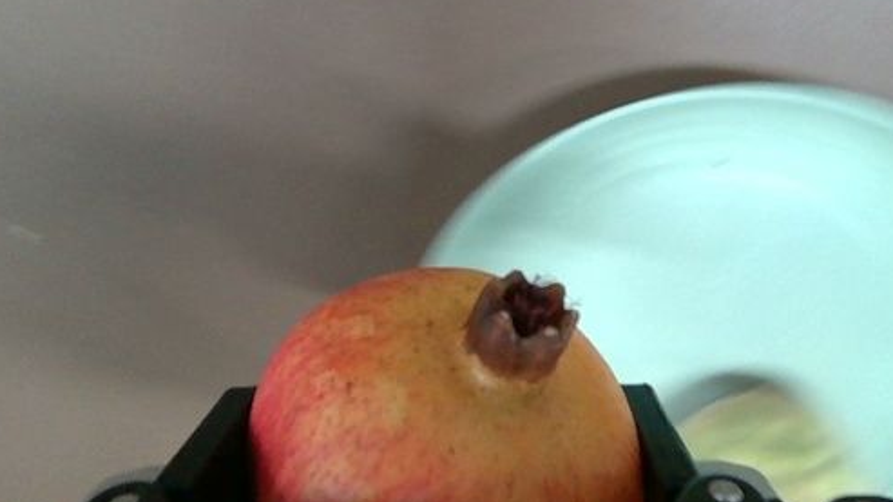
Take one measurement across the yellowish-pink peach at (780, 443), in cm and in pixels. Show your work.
Real size ≈ 6.9 cm
Edges: (703, 406), (863, 483)
Apparent size = √((863 - 703)² + (483 - 406)²) = 178 px
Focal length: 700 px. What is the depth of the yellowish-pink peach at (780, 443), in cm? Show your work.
Depth = focal length · real size / apparent size = 700 · 6.9 / 178 = 27.1 cm
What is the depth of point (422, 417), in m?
0.107
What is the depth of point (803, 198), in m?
0.242
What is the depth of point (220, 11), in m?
0.255
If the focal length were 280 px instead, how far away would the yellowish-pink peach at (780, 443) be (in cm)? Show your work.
Depth = focal length · real size / apparent size = 280 · 6.9 / 178 = 10.9 cm
